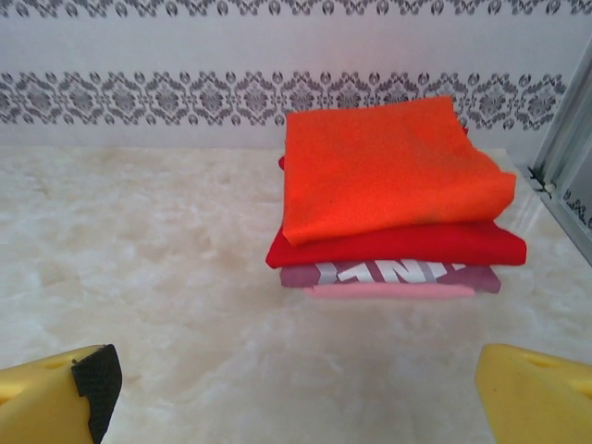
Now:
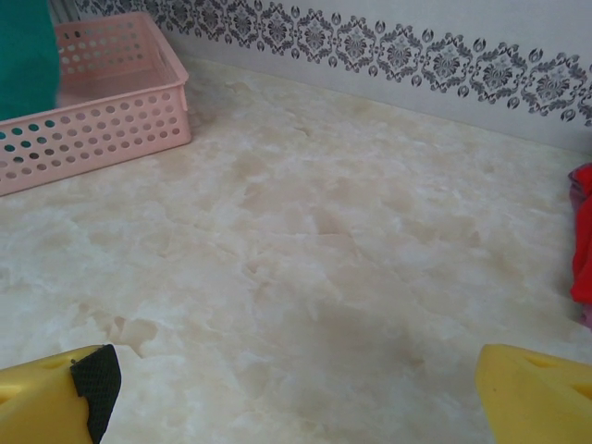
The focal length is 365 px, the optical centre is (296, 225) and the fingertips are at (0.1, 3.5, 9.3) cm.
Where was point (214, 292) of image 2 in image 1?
out of view
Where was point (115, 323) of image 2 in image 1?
out of view
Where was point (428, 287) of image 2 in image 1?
[155, 301]
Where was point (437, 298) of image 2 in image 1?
[162, 309]
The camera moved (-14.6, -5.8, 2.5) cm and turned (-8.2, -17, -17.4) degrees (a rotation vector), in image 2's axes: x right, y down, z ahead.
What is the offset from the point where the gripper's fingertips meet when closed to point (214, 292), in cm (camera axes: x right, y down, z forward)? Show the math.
Match in image 1: out of view, so can't triangulate
Estimated depth ≈ 31.0 cm
Right of the camera = (x - centre x) * depth / focal length = (214 - 296) * 31.0 / 365 = -7.0 cm
Down from the camera = (y - centre y) * depth / focal length = (292 - 225) * 31.0 / 365 = 5.7 cm
Offset = (right, down, depth) - fingertips = (-7.0, 5.7, 31.0) - (0.1, 3.5, 9.3) = (-7.1, 2.2, 21.7) cm
Would closing now pinch that exact spot? no
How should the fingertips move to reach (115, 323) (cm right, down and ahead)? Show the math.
Match in image 1: out of view, so can't triangulate
Estimated depth ≈ 29.2 cm
Right of the camera = (x - centre x) * depth / focal length = (115 - 296) * 29.2 / 365 = -14.5 cm
Down from the camera = (y - centre y) * depth / focal length = (323 - 225) * 29.2 / 365 = 7.8 cm
Offset = (right, down, depth) - fingertips = (-14.5, 7.8, 29.2) - (0.1, 3.5, 9.3) = (-14.6, 4.3, 19.9) cm
Would closing now pinch that exact spot? no
